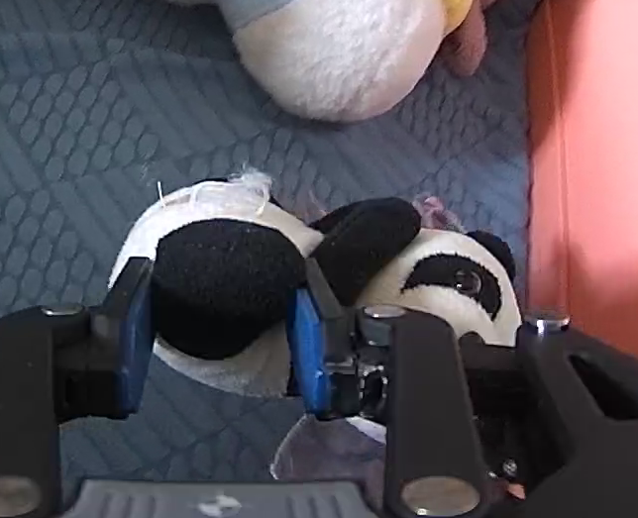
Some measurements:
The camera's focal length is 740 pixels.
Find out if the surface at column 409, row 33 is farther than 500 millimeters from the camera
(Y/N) N.
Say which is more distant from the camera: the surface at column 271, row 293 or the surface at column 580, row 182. The surface at column 580, row 182, it's more distant.
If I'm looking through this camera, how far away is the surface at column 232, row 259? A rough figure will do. I'd estimate 140 millimeters.
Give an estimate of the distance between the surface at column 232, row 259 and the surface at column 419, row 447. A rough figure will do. Around 72 millimeters.
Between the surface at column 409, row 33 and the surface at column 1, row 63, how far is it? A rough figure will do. Somewhere around 195 millimeters.
